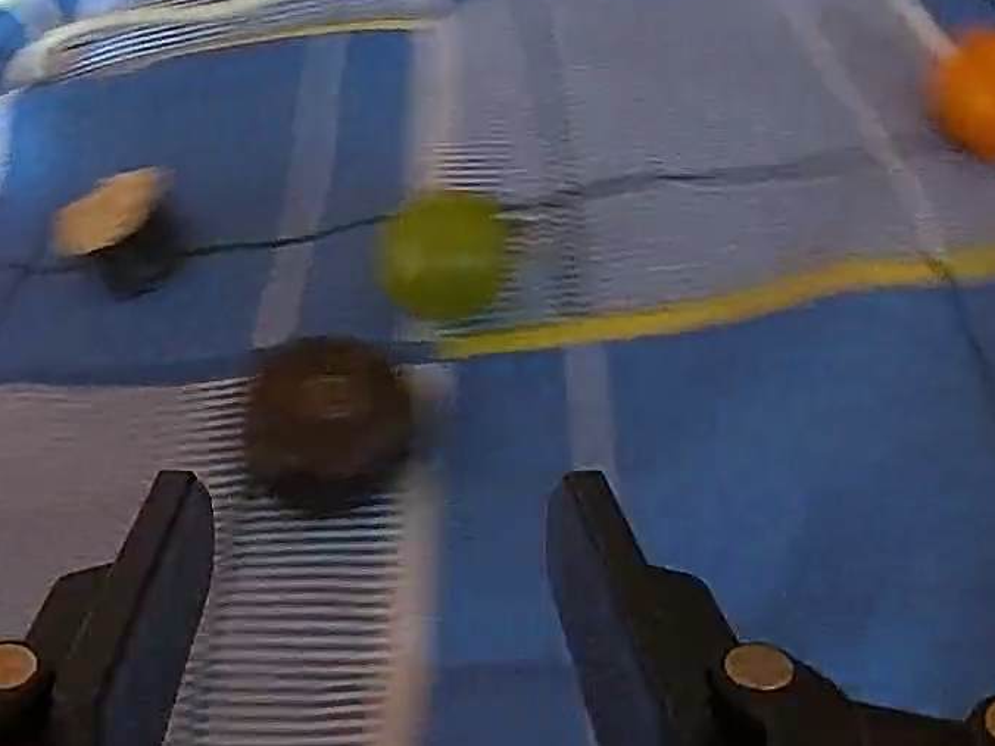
the blue checked cloth at [838, 548] to the dark round bumpy fruit at [327, 418] dist (mm) = 108
the dark round bumpy fruit at [327, 418] grasp width (mm) = 38
the blue checked cloth at [838, 548] depth estimate (mm) = 152
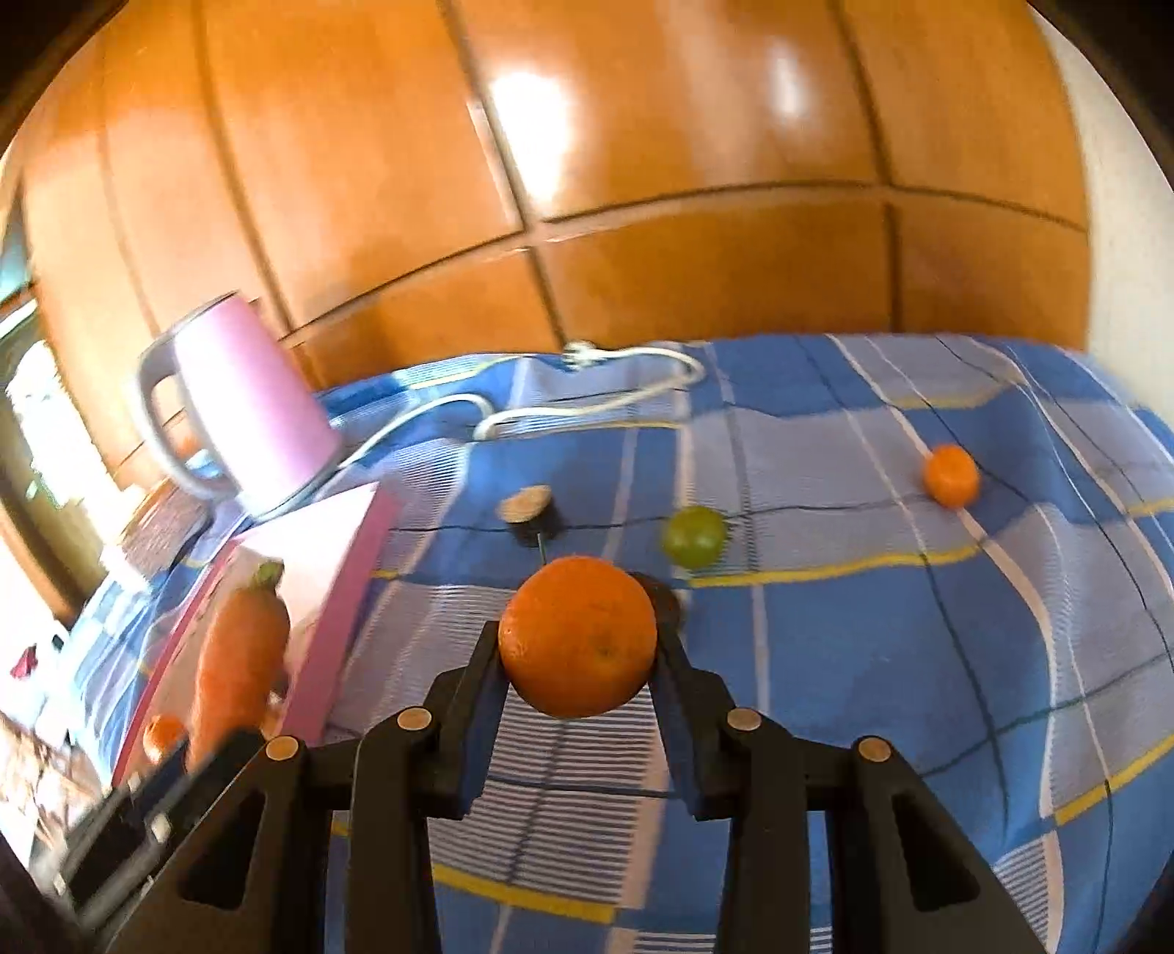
the carrot at [239, 661] to the green fruit at [694, 536] dist (mm) = 199
the green fruit at [694, 536] grasp width (mm) = 34
the carrot at [239, 661] depth estimate (mm) = 114
